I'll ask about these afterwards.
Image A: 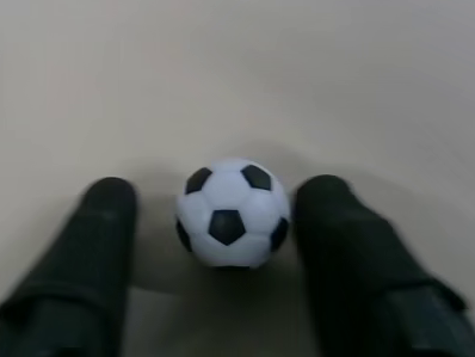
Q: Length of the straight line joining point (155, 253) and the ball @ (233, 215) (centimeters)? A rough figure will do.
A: Measured in 3D, the distance from point (155, 253) to the ball @ (233, 215) is 2 centimetres.
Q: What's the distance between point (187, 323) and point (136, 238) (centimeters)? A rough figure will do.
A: Between point (187, 323) and point (136, 238), the distance is 2 centimetres.
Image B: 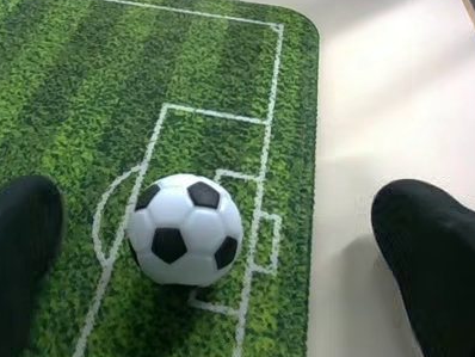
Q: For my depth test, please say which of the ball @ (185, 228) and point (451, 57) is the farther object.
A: Comparing point (451, 57) and the ball @ (185, 228), the more distant object is point (451, 57).
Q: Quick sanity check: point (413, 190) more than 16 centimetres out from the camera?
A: nope
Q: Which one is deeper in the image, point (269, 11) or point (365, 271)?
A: Between point (365, 271) and point (269, 11), the one lying at greater depth is point (269, 11).
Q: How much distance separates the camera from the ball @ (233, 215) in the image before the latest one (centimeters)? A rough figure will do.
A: From the lens, the ball @ (233, 215) in the image before the latest one is about 9 centimetres away.
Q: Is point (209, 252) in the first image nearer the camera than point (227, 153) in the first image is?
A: yep
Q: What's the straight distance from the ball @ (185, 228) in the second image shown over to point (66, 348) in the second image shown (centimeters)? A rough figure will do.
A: The ball @ (185, 228) in the second image shown and point (66, 348) in the second image shown are 4 centimetres apart.
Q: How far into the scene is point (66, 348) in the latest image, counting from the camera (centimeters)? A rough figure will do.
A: Judging by eye, point (66, 348) in the latest image is 9 centimetres from the camera.
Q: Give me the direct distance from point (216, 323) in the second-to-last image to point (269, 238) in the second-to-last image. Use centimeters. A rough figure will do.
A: Measured point to point, point (216, 323) in the second-to-last image and point (269, 238) in the second-to-last image are 2 centimetres apart.
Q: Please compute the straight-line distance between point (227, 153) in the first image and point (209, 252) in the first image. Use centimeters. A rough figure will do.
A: The direct distance between point (227, 153) in the first image and point (209, 252) in the first image works out to 3 centimetres.
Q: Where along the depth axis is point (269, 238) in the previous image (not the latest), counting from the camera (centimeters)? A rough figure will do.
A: From the lens, point (269, 238) in the previous image (not the latest) is about 9 centimetres away.
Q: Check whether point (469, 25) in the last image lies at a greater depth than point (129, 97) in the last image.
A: yep
